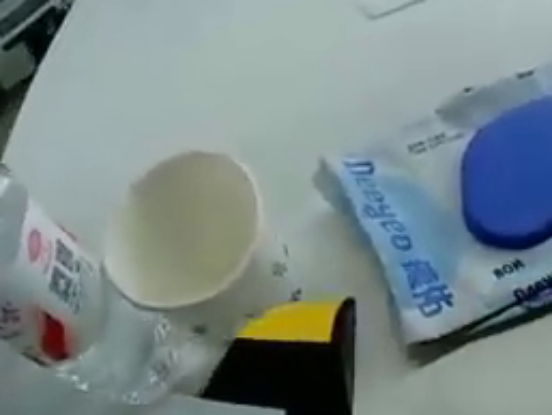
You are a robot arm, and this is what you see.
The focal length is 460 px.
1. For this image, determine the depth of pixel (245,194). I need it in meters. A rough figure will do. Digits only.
0.17
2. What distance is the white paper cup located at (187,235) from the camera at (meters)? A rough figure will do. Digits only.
0.20
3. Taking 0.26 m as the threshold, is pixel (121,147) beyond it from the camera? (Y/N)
Y
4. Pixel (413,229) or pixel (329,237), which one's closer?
pixel (413,229)
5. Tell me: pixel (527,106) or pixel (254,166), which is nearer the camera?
pixel (527,106)
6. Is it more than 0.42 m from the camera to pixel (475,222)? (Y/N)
N
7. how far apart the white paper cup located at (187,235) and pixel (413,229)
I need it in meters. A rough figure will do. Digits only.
0.10
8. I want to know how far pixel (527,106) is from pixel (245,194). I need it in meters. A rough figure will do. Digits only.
0.16
